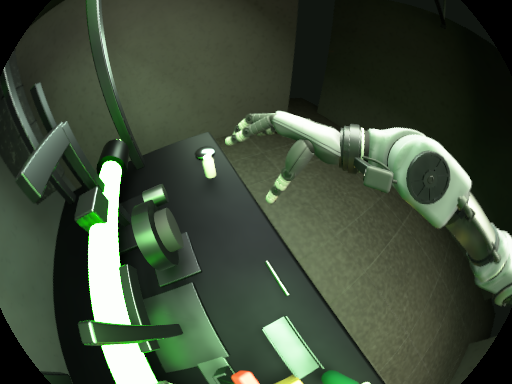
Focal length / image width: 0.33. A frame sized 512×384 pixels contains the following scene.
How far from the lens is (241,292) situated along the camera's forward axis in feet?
1.482

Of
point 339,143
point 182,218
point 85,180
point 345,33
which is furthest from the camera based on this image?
point 345,33

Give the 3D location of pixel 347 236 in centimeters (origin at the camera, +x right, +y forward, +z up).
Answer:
(86.3, 139.9, -42.0)

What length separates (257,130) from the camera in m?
0.225

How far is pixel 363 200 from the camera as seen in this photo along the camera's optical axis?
1.679m

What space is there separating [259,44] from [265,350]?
265.1cm

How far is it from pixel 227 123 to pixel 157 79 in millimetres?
1175

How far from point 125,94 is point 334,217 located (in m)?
2.612

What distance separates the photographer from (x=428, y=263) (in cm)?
109.0

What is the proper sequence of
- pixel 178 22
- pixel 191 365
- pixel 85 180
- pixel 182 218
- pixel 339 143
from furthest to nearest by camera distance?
pixel 178 22
pixel 182 218
pixel 85 180
pixel 191 365
pixel 339 143

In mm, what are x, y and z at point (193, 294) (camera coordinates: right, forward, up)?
(-187, 418, -306)

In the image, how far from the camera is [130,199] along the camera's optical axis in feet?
2.084

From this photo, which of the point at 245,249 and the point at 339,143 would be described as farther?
the point at 245,249

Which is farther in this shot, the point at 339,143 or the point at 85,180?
the point at 85,180

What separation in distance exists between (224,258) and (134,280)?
30.1 cm

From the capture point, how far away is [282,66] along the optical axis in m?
1.963

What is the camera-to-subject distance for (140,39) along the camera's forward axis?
92.2 centimetres

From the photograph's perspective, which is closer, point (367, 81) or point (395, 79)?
point (395, 79)

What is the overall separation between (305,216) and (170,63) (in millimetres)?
2175

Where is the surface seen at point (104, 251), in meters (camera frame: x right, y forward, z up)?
(-0.388, 0.291, -0.152)

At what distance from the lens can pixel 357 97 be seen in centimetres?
220.0

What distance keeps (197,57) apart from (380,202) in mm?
2738

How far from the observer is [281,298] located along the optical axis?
0.440 m
